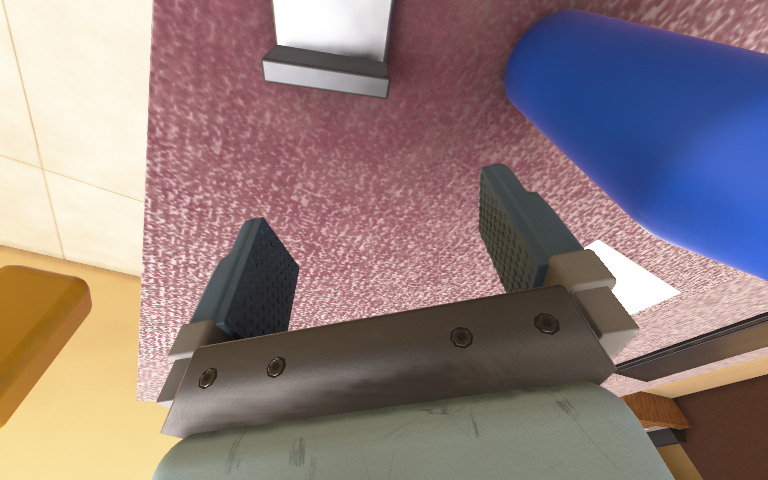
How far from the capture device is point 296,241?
30.6 cm

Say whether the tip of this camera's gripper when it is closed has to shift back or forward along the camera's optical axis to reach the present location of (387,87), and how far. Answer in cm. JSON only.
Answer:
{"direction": "forward", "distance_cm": 2.7}

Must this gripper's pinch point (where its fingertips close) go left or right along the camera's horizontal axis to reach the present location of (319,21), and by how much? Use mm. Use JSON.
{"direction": "left", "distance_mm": 35}

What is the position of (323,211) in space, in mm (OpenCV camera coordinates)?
(-61, -29, 279)

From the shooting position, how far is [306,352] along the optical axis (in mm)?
66

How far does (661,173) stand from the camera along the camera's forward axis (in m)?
0.09

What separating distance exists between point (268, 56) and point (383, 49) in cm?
7.0

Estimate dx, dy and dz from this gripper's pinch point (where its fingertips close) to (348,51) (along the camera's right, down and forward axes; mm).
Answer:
(-19, -111, 43)

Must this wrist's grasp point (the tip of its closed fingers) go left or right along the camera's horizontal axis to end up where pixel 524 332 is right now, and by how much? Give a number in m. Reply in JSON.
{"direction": "right", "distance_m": 0.032}

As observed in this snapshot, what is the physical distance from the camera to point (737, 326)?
0.54 meters

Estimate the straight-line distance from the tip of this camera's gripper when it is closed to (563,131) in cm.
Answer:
10.6

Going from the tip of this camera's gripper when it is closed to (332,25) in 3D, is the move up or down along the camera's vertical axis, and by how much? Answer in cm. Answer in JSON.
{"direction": "up", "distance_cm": 11.9}

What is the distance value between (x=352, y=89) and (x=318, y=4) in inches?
2.03

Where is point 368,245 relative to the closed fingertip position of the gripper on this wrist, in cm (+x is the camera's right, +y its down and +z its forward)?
(-1.5, 1.4, 18.7)

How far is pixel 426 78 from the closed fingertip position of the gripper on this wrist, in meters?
0.13

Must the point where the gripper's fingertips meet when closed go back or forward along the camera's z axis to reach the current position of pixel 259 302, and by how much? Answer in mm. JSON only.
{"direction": "back", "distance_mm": 25}

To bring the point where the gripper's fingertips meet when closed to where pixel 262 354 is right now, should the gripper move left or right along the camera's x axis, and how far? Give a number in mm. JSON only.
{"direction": "left", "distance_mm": 27}

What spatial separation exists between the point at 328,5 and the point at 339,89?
48 mm

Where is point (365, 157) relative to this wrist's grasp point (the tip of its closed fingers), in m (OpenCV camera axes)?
(-0.013, -0.064, 0.108)

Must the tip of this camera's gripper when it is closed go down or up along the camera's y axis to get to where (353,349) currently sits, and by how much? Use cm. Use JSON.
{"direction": "down", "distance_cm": 3.3}
